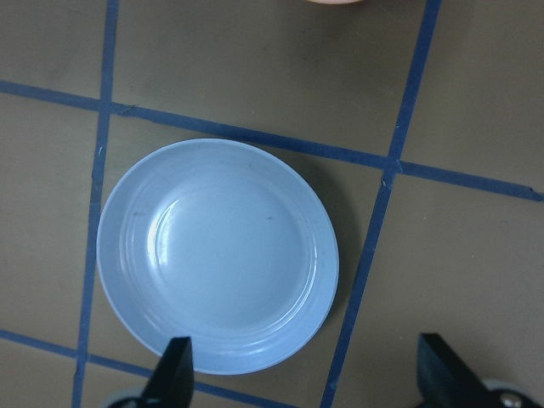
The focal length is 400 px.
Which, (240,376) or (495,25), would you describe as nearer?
(495,25)

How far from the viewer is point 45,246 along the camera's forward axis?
0.36m

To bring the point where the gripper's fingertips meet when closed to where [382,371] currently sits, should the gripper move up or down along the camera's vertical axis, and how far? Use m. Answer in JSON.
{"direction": "down", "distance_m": 0.089}

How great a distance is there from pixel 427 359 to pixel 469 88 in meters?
0.22

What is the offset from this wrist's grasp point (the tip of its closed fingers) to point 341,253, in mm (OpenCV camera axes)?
(44, -16, 168)

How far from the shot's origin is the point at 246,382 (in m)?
0.37

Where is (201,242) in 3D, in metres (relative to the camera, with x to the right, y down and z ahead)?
(-0.062, 0.033, 0.338)

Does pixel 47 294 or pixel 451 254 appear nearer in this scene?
pixel 451 254

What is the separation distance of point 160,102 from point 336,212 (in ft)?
0.55

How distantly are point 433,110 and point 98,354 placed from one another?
370 millimetres

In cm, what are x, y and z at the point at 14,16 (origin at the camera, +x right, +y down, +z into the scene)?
(-21.2, -15.3, 32.0)

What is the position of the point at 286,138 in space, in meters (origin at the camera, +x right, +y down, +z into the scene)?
(0.010, -0.052, 0.313)

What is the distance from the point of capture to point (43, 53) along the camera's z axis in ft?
1.06

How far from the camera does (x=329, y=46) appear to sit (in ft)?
0.97

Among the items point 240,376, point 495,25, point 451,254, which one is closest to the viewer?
point 495,25

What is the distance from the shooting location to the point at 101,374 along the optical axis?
15.20 inches

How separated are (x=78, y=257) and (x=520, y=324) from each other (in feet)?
1.26

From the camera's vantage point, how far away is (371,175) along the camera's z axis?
0.31 metres

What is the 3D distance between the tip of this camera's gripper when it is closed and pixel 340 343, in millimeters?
202

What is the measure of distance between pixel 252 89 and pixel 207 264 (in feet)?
0.49

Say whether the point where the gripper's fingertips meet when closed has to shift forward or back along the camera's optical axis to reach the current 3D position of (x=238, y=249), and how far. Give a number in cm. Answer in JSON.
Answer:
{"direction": "forward", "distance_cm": 17.5}

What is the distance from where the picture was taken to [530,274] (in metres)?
0.31

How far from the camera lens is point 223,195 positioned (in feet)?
1.07

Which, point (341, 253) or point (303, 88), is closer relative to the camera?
point (303, 88)

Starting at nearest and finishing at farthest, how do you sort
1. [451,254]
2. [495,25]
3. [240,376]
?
[495,25], [451,254], [240,376]

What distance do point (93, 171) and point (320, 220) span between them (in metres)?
0.20

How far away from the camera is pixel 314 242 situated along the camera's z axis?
320 millimetres
